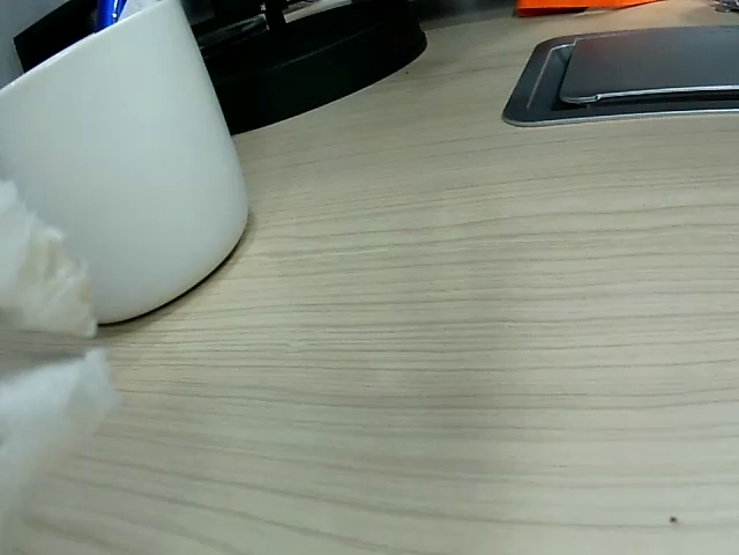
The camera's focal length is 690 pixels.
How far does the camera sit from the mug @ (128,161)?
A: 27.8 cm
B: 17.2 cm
B: 17.2 cm
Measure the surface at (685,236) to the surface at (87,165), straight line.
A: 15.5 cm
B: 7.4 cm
A: 15.5 cm
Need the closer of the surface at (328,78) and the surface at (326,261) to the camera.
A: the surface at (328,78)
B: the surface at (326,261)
B: the surface at (326,261)
